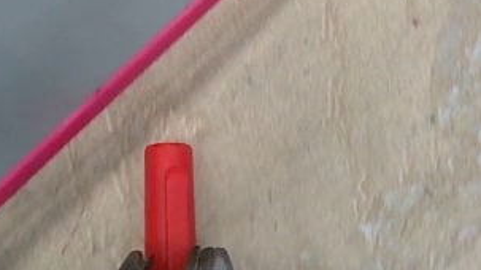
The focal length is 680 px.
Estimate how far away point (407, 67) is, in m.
0.172
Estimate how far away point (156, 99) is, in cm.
16.2
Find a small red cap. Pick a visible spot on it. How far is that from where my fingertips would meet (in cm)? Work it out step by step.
Where the fingertips would meet: pixel (181, 261), depth: about 14.8 cm
Small red cap: pixel (167, 159), depth: about 15.7 cm
Ahead = object depth - fingertip depth = 15.7 - 14.8 = 0.9 cm
Right of the fingertips: about -0.4 cm
Down from the fingertips: about -2.2 cm
Straight-line distance = sqrt(ahead^2 + right^2 + down^2) = sqrt(0.9^2 + (-0.4)^2 + (-2.2)^2) = 2.4 cm
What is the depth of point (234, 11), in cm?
16.8
